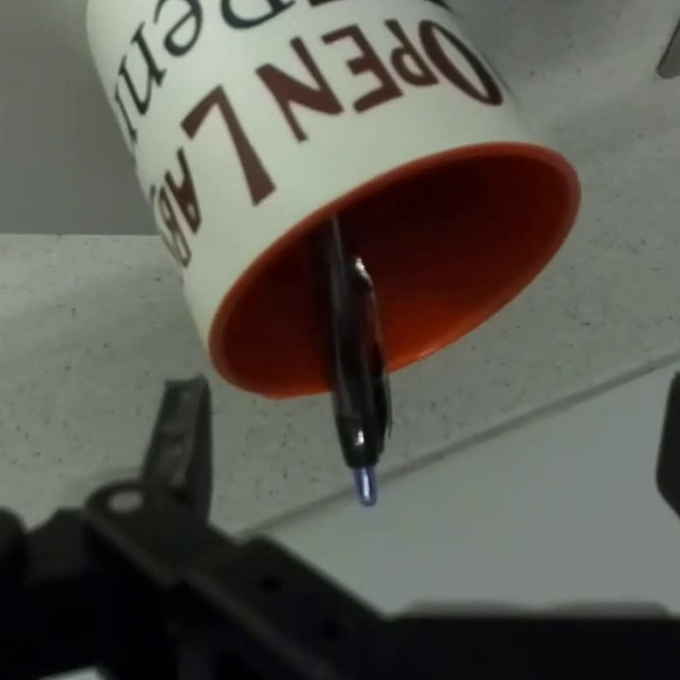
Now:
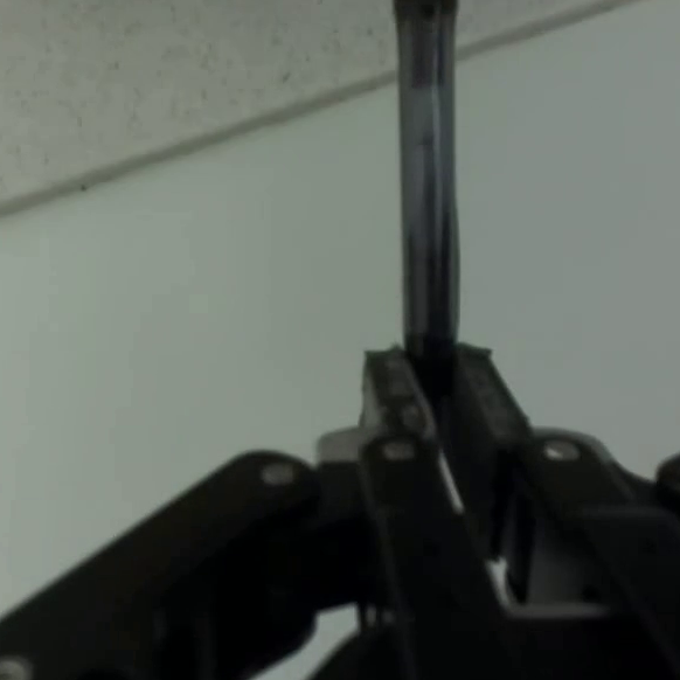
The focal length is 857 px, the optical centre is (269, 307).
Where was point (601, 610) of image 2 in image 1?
on the gripper
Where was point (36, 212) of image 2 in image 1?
hidden
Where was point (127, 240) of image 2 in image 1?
hidden
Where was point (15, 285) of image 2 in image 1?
hidden
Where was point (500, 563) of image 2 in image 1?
on the gripper
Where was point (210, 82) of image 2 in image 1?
[289, 461]
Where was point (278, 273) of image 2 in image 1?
hidden
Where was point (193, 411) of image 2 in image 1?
out of view
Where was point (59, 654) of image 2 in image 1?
on the gripper
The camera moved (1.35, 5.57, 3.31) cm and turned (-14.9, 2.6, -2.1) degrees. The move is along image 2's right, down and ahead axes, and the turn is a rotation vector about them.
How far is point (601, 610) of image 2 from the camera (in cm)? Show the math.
Match in image 1: it moves with the camera, so can't triangulate
Depth ≈ 9.5 cm
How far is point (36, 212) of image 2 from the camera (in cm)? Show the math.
Match in image 1: hidden, so can't triangulate
Depth ≈ 31.5 cm
